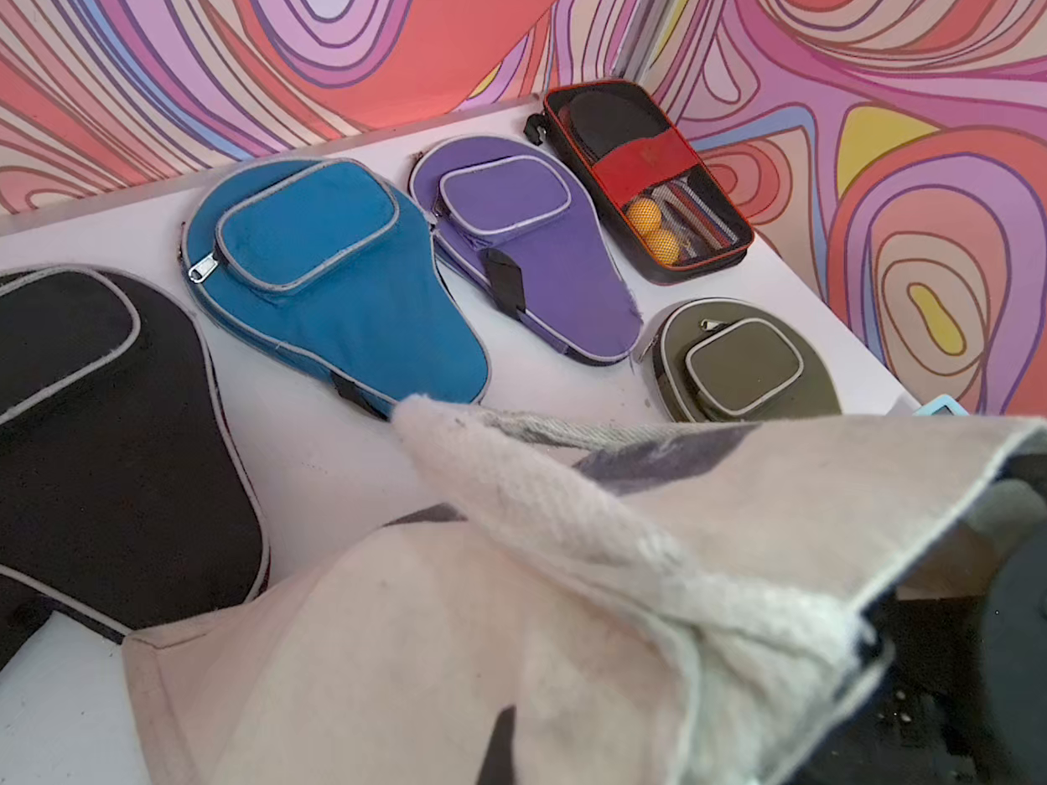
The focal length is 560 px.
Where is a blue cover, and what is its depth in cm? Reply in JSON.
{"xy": [308, 245], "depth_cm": 45.5}
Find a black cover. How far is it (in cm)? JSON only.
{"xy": [33, 447], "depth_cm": 34.0}
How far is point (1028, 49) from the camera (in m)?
0.514
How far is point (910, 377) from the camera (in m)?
0.711
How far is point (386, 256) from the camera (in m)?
0.481
